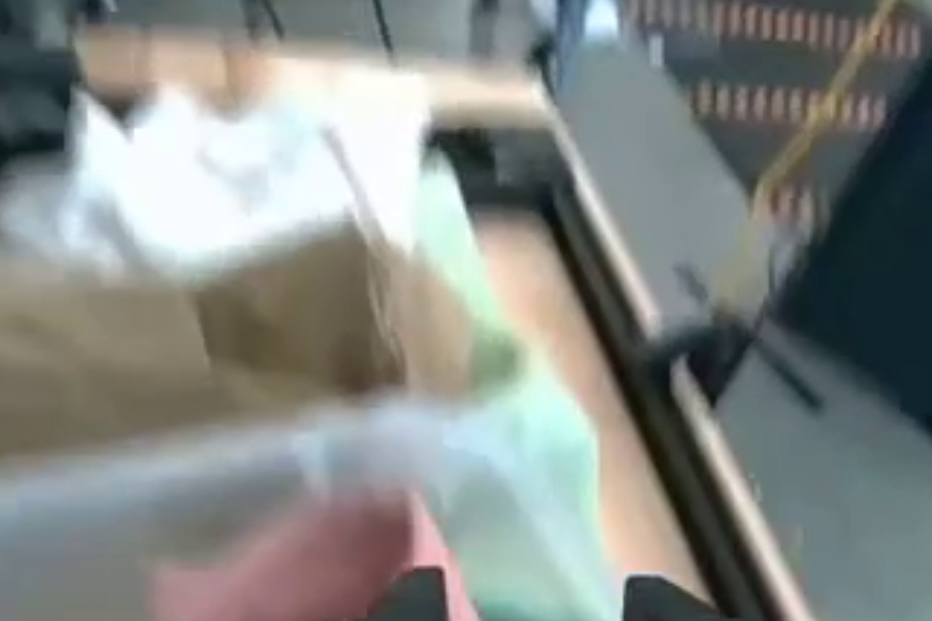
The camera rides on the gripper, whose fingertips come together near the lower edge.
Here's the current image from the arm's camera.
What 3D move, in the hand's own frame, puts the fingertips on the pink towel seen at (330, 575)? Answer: 3.6 centimetres left, then 4.4 centimetres down, then 8.9 centimetres forward.
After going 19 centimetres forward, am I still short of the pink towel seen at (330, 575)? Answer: No.
